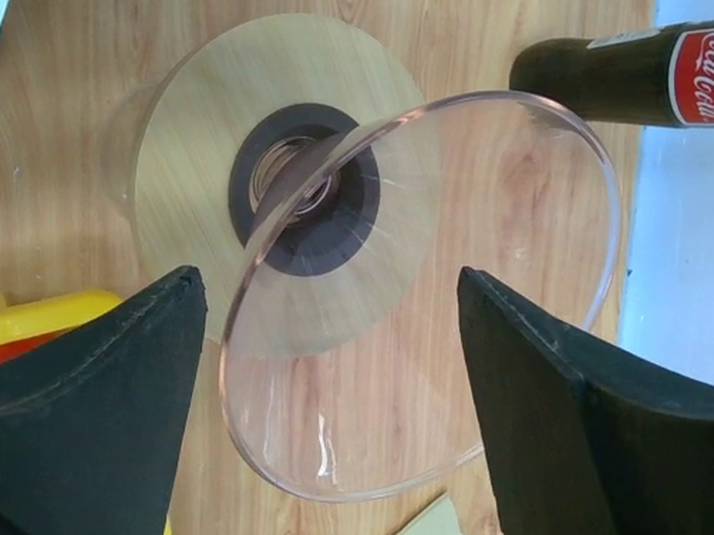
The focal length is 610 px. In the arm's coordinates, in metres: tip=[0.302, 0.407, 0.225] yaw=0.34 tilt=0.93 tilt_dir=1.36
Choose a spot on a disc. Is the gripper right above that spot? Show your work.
Disc: at (295, 76)
Spot straight below the gripper: (218, 249)
Gap right in the image ≈ 0.028 m
Gap up in the image ≈ 0.056 m
Image right, in the arm's axes = (cos(yaw), sin(yaw)) = (cos(0.34), sin(0.34)) = (0.943, 0.333)
Image up, in the arm's axes = (-sin(yaw), cos(yaw)) = (-0.333, 0.943)
Move = gap right × image right + gap up × image up = 0.028 × (0.943, 0.333) + 0.056 × (-0.333, 0.943) = (0.008, 0.062) m
New position = tip + move = (0.302, 0.407) + (0.008, 0.062) = (0.310, 0.469) m
Length of the move = √(0.008² + 0.062²) = 0.063 m
Lined up (within 0.02 m)? 0.063 ≥ 0.02, so no
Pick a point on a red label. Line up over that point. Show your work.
Red label: at (713, 61)
Spot straight below the gripper: (218, 249)
Gap right in the image ≈ 0.284 m
Gap up in the image ≈ 0.075 m
Image right, in the arm's axes = (cos(yaw), sin(yaw)) = (cos(0.34), sin(0.34)) = (0.943, 0.333)
Image up, in the arm's axes = (-sin(yaw), cos(yaw)) = (-0.333, 0.943)
Move = gap right × image right + gap up × image up = 0.284 × (0.943, 0.333) + 0.075 × (-0.333, 0.943) = (0.243, 0.165) m
New position = tip + move = (0.302, 0.407) + (0.243, 0.165) = (0.545, 0.572) m
Length of the move = √(0.243² + 0.165²) = 0.294 m
Lined up to begin with (within 0.02 m)? 0.294 ≥ 0.02, so no
